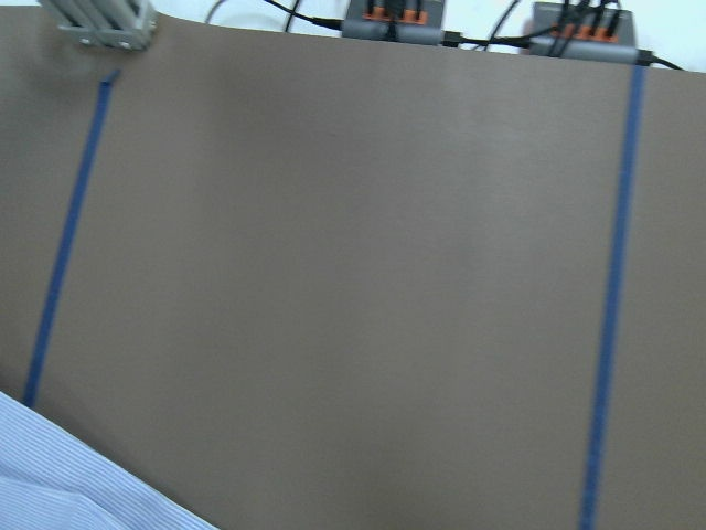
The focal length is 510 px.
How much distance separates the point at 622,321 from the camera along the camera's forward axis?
1.124 feet

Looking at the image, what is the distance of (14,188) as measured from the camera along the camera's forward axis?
38.7cm

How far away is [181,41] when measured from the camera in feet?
1.31

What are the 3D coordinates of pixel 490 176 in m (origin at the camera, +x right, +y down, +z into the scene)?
(0.097, -0.063, 0.366)

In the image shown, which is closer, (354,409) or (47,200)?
(354,409)

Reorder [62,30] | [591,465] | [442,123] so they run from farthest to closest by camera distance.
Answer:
[62,30] → [442,123] → [591,465]

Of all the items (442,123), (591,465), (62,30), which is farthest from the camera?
(62,30)

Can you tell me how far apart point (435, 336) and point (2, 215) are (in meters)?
0.33

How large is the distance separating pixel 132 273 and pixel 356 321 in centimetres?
16.6

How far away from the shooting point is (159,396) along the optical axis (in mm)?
351

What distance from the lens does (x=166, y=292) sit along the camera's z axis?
365mm

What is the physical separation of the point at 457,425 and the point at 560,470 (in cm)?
7.1

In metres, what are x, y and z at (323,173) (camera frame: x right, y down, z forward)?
(-0.022, -0.066, 0.374)

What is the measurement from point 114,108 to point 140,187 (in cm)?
6.9

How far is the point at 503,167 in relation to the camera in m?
0.37

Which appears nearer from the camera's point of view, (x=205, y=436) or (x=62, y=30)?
(x=205, y=436)

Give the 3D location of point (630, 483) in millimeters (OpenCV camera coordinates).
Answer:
(176, 140, 325)

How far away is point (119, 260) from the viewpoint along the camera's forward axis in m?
0.37

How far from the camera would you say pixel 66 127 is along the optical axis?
39.3 centimetres

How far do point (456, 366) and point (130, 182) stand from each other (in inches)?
10.70

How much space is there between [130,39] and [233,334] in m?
0.23

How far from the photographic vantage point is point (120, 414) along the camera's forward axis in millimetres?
351
